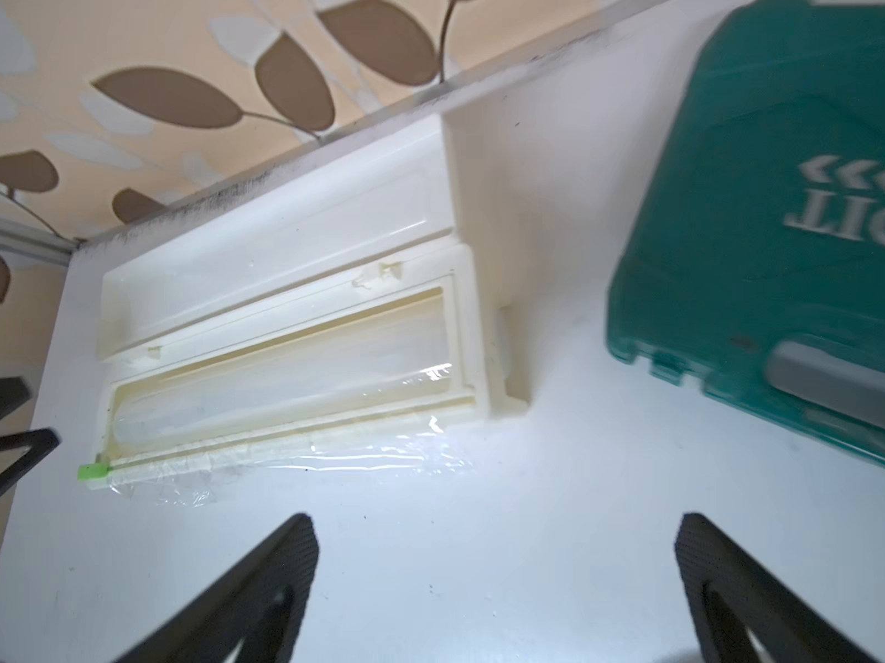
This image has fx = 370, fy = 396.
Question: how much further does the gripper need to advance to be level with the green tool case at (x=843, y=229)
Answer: roughly 0.099 metres

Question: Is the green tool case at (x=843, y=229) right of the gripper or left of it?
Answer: right

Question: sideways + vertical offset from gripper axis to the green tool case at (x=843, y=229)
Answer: 0.151 metres right, then 0.052 metres up

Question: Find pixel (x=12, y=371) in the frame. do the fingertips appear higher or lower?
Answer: lower

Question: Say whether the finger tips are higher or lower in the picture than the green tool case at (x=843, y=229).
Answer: lower

